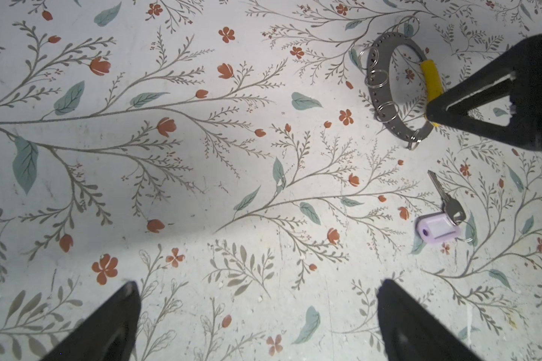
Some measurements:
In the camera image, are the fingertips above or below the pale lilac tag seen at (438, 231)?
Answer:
below
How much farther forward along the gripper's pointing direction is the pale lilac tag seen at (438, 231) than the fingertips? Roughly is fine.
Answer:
around 5 inches
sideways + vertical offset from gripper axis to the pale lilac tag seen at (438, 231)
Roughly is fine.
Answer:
7 inches right, 3 inches down
